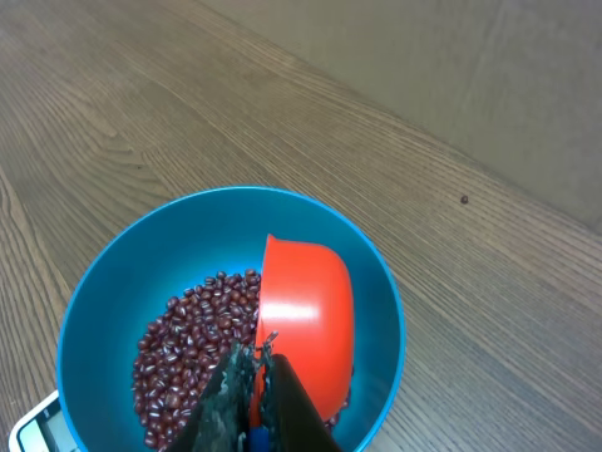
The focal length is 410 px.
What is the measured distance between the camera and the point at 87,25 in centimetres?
62.6

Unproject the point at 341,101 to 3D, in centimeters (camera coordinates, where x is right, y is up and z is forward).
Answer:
(4.7, 14.7, 48.3)

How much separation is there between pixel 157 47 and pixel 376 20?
1.077ft

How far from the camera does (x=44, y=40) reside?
59.5 cm

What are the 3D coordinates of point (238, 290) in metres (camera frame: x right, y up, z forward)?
(-0.042, -0.043, 0.269)

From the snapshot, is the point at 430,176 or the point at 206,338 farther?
the point at 430,176

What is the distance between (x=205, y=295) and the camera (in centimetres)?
26.9

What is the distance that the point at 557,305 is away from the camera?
31.8cm

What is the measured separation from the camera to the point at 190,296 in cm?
26.8

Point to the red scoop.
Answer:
(306,314)

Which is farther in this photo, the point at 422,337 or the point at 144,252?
the point at 422,337

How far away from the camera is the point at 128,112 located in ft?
1.554

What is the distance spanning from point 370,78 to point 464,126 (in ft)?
0.400

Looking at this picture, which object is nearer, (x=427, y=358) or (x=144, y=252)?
(x=144, y=252)

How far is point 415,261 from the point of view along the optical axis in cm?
34.2

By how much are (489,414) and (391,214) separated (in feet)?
0.564

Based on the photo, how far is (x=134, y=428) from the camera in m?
0.202

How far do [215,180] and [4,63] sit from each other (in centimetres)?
42.7
